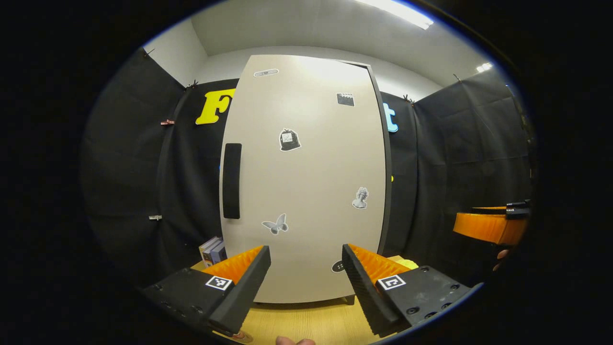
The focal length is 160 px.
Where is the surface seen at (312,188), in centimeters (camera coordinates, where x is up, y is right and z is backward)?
(-3.4, 1.7, -32.9)

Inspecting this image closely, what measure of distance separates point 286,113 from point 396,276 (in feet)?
1.23

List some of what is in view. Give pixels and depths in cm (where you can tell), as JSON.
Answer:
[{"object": "black button sticker", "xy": [337, 266]}, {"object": "cabinet door", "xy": [306, 177], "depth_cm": 32.9}]

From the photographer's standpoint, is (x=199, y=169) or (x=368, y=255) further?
(x=199, y=169)

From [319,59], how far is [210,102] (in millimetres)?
885

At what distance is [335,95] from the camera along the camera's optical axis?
0.35 meters

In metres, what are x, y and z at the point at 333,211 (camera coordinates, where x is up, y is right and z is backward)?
(-0.095, 0.064, -0.331)

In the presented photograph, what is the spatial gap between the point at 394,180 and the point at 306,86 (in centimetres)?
93.7

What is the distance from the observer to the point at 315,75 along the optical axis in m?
0.35

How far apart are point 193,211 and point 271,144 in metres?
0.85

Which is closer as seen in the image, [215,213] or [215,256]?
[215,256]

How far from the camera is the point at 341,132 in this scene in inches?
13.62

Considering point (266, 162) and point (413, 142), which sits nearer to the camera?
point (266, 162)

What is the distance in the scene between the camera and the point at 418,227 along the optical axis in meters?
0.91

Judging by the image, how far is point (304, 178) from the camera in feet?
1.08

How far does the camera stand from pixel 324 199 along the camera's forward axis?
1.086 feet

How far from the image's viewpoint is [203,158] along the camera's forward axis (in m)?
0.81

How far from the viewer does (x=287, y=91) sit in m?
0.34
